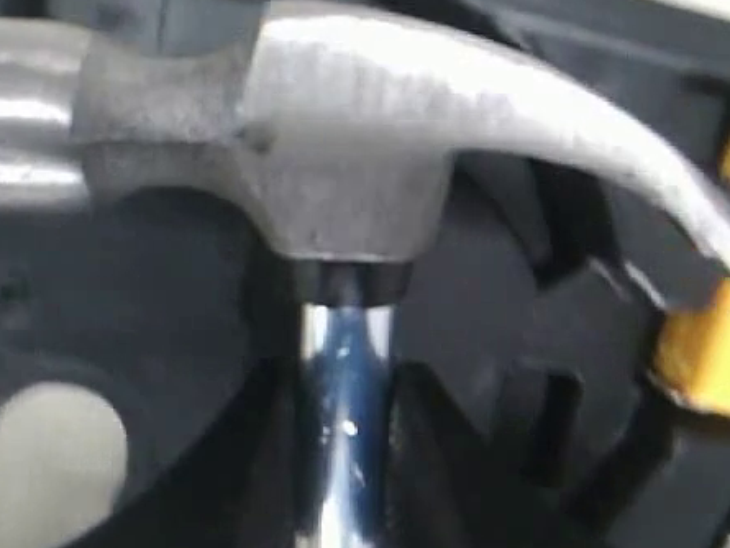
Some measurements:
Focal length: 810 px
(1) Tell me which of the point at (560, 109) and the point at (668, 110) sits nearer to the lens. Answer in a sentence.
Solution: The nearer one is the point at (560, 109).
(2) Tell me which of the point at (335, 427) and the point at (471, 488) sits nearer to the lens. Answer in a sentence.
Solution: The nearer one is the point at (471, 488).
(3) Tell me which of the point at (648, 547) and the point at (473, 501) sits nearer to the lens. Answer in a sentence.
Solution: The nearer one is the point at (473, 501).
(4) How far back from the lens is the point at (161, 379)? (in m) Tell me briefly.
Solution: Estimated at 0.152 m.
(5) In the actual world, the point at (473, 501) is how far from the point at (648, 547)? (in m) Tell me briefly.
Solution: Looks like 0.106 m.
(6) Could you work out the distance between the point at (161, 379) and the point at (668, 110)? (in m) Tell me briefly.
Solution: Best guess: 0.110 m.
